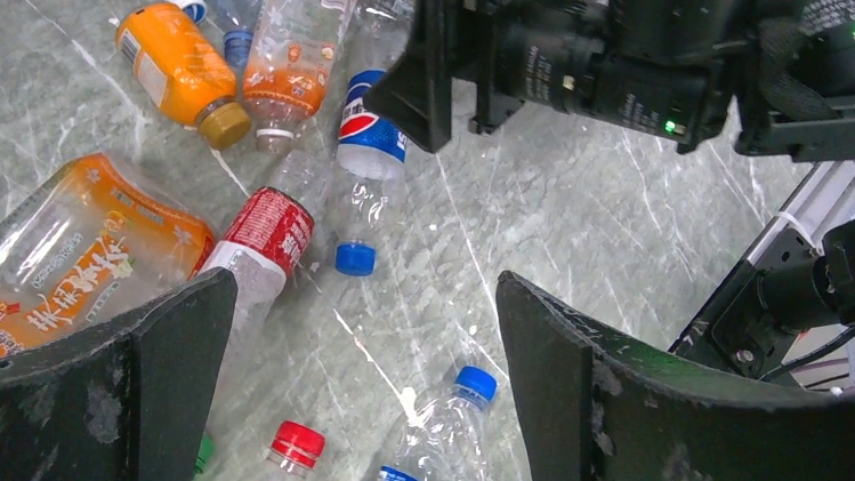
### The orange-labelled bottle located at (182, 72) never gets reached by a sideways scan starting at the image centre if the scan goes which way, right or left?
A: right
B: left
A

### With a gradient filter shading the lower part of the frame, which of the orange-labelled bottle located at (182, 72) or the blue cap located at (354, 255) receives heavier shading?
A: the blue cap
B: the orange-labelled bottle
A

### Claim one: the orange-labelled bottle located at (182, 72) sits left of the blue cap located at (354, 255). Claim two: the orange-labelled bottle located at (182, 72) sits right of the blue cap located at (354, 255). Which claim is false, the first claim or the second claim?
A: the second claim
B: the first claim
A

### In image coordinates where y increases downward, which object has the bigger y value: the orange-labelled bottle located at (182, 72) or the blue cap located at (354, 255)?
A: the blue cap
B: the orange-labelled bottle
A

